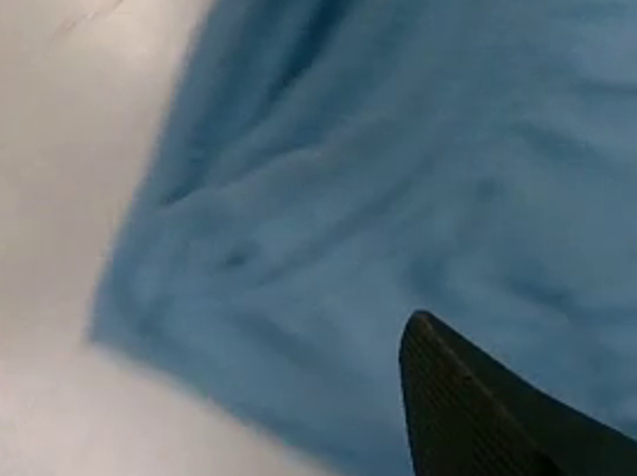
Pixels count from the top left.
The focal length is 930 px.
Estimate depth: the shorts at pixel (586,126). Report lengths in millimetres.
about 305mm
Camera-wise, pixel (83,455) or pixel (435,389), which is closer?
pixel (435,389)
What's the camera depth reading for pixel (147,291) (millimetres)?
about 331mm
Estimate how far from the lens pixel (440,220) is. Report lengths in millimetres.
about 309mm
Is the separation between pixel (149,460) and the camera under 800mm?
yep
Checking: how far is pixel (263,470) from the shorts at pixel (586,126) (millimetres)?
about 161mm
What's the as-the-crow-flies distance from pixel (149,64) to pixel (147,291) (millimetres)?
about 83mm
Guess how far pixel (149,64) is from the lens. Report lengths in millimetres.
about 337mm
